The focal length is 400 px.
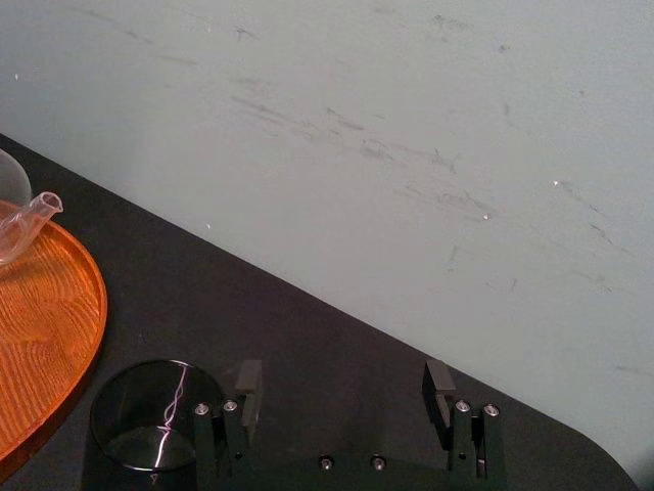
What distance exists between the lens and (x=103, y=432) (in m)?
0.213

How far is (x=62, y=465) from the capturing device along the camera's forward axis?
0.699 ft

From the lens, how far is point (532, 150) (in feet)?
1.128

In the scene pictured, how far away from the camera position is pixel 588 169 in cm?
33.6

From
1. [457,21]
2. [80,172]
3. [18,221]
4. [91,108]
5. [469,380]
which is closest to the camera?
[18,221]

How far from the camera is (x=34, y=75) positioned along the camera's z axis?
466 mm

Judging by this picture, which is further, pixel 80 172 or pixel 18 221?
pixel 80 172

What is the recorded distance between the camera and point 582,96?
0.320 meters

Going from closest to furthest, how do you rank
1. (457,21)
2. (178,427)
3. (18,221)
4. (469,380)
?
(178,427), (18,221), (457,21), (469,380)

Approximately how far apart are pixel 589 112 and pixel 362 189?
7.86 inches

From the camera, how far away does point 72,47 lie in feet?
1.441

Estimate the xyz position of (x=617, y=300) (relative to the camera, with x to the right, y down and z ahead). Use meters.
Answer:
(0.262, 0.044, 0.363)

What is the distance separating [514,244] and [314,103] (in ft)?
0.756

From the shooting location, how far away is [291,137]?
1.312 feet

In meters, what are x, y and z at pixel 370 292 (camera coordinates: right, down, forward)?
(0.044, 0.043, 0.429)

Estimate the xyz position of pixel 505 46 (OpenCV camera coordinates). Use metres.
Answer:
(0.143, -0.167, 0.324)

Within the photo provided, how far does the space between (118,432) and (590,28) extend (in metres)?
0.431

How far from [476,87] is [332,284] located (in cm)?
23.6

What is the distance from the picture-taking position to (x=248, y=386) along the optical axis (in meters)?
0.160

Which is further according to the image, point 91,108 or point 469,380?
point 91,108

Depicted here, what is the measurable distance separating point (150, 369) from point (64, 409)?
0.062 metres

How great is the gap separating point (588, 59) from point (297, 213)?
0.929 feet

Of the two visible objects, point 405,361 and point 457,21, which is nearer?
point 457,21
